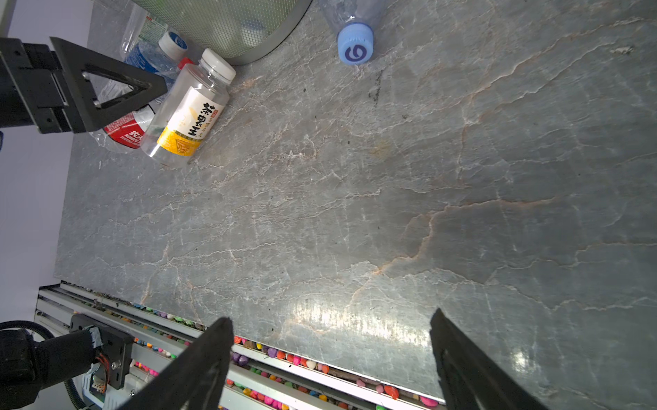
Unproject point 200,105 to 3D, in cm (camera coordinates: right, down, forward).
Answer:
(-15.8, -11.6, 28.8)

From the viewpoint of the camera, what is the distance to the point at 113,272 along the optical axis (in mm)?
421

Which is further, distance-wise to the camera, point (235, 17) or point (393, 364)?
point (235, 17)

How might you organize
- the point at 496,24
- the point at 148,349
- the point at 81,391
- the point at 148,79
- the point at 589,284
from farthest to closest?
1. the point at 81,391
2. the point at 148,349
3. the point at 148,79
4. the point at 496,24
5. the point at 589,284

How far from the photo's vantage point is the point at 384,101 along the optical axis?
0.725 ft

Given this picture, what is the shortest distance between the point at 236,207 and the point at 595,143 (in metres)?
0.332

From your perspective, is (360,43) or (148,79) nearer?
(360,43)

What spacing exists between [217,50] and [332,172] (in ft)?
0.699

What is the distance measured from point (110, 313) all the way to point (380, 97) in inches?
22.19

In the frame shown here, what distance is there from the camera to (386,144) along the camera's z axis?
0.217 meters

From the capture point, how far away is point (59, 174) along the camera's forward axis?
1.833ft

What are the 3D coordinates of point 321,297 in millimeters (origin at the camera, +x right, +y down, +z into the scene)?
(-6, 85, 235)

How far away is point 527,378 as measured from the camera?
161mm

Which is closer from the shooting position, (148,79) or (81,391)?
(148,79)

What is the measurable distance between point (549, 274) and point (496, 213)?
0.159 feet

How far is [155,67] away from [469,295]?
1.511 feet

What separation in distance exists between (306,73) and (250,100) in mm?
88

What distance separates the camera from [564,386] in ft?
0.500

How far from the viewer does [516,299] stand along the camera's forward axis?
0.166 metres

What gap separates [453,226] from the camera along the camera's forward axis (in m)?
0.187

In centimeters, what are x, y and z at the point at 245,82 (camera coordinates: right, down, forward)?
(-11.1, -15.5, 31.2)

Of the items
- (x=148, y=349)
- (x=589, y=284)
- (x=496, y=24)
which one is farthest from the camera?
(x=148, y=349)

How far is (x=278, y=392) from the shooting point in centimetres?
25.3
